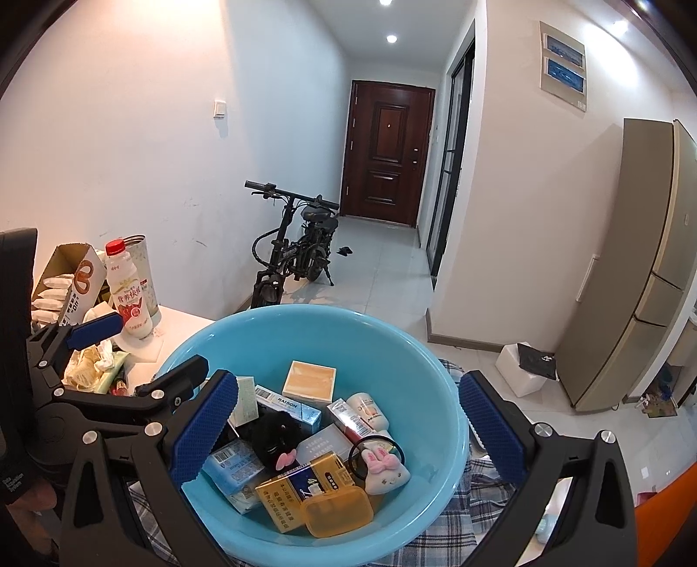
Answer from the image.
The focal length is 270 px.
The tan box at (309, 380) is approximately 6 centimeters in width.
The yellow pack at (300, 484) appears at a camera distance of 19 centimeters.
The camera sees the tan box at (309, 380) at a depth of 31 centimeters.
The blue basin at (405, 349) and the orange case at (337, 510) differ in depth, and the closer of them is the orange case.
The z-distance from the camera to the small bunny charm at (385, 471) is 20 centimeters.
